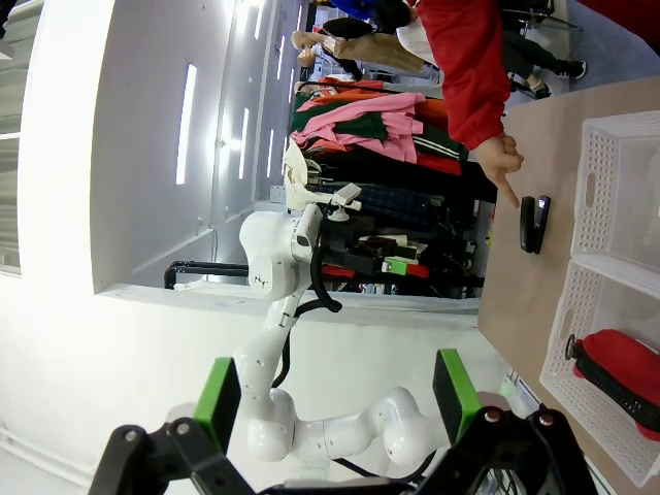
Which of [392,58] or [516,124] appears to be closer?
[516,124]

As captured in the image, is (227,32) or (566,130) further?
(227,32)

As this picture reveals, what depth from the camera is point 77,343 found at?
1.578m

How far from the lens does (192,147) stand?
9.289ft

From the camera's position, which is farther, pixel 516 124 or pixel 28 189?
pixel 28 189

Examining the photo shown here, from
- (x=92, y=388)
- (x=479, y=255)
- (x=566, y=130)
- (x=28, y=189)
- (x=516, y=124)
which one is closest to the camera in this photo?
(x=566, y=130)

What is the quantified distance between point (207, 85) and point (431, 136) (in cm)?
216.7

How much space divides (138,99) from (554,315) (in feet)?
7.372

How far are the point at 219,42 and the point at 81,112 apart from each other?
2.015 m

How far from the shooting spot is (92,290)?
154.5 centimetres

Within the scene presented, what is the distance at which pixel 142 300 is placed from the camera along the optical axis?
5.306 feet

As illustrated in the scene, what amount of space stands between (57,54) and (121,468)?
208.1cm

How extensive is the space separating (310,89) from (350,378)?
159.5 centimetres

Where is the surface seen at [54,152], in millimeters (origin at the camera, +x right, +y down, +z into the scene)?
(-1352, -495, 1419)

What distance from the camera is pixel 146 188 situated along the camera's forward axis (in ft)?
7.160

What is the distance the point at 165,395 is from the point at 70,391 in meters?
0.627

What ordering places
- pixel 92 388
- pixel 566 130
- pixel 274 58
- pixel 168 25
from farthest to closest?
pixel 274 58
pixel 168 25
pixel 92 388
pixel 566 130

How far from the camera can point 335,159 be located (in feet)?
5.959

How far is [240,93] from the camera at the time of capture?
3.871 metres

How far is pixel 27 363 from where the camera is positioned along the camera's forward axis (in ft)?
5.151

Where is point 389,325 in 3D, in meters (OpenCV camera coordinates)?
(0.290, 0.358, 1.824)

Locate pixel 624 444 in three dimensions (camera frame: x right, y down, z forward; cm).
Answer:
(38.3, 25.0, 32.9)

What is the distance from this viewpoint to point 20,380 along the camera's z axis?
5.184ft
